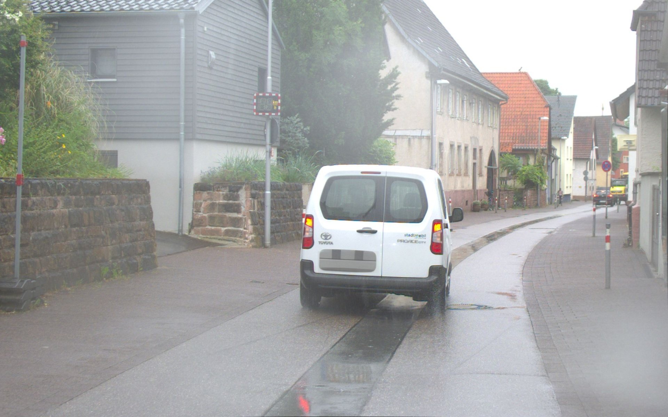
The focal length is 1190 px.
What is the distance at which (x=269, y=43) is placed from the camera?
3107 centimetres

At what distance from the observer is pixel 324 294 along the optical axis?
45.4ft

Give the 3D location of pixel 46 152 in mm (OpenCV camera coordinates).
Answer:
(-3908, -712, 16351)

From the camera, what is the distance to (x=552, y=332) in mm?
12856

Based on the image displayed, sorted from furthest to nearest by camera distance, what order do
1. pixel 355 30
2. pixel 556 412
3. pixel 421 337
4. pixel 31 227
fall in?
pixel 355 30 → pixel 31 227 → pixel 421 337 → pixel 556 412

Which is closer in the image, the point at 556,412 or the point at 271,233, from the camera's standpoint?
the point at 556,412

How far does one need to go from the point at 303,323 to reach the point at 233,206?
12829mm

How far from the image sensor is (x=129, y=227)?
1785 cm

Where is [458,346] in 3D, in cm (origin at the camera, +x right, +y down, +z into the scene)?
(124, 138, 1163)

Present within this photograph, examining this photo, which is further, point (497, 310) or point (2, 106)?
point (2, 106)

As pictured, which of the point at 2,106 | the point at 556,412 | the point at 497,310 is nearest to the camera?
the point at 556,412

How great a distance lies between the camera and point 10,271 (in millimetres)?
13411

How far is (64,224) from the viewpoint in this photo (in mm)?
15287

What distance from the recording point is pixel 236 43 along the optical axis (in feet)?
93.5

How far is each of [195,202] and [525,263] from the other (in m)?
7.47

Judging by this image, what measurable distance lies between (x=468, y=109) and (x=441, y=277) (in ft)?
163

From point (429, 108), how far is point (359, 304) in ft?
140

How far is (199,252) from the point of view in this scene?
23637 mm

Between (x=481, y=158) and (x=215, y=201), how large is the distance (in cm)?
4071

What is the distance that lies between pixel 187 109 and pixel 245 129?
280cm

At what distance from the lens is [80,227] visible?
15.9 metres

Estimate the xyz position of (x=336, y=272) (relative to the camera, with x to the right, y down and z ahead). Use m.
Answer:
(0.05, 0.78, 13.84)

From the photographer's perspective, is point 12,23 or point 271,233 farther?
point 271,233
